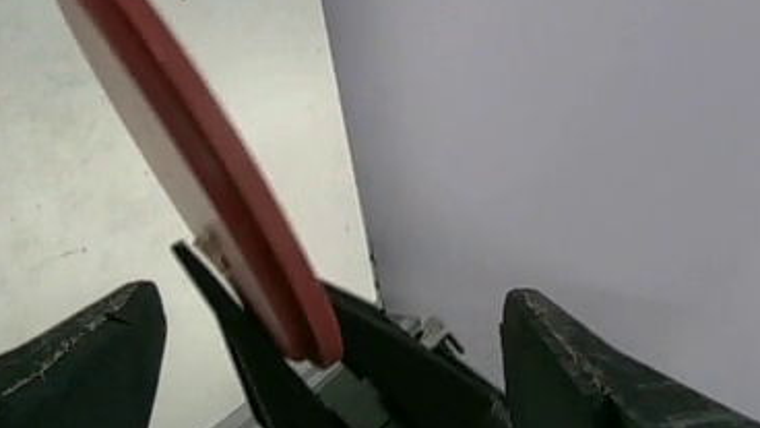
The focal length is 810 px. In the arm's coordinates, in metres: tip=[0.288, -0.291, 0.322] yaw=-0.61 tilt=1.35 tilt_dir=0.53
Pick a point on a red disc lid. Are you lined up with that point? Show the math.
Red disc lid: at (170, 110)
Spot straight below the gripper: left of the image
Gap right in the image: about -0.003 m
Gap up in the image: about 0.042 m
Image right, in the arm's axes = (cos(yaw), sin(yaw)) = (cos(-0.61), sin(-0.61)) = (0.820, -0.573)
Image up, in the arm's axes = (-sin(yaw), cos(yaw)) = (0.573, 0.820)
Move = gap right * image right + gap up * image up = -0.003 * (0.820, -0.573) + 0.042 * (0.573, 0.820) = (0.022, 0.036) m
Target = tip + move = (0.288, -0.291) + (0.022, 0.036) = (0.310, -0.255) m
Distance to move = sqrt(0.022^2 + 0.036^2) = 0.042 m
Lined up (within 0.02 m)? 0.042 >= 0.02, so no
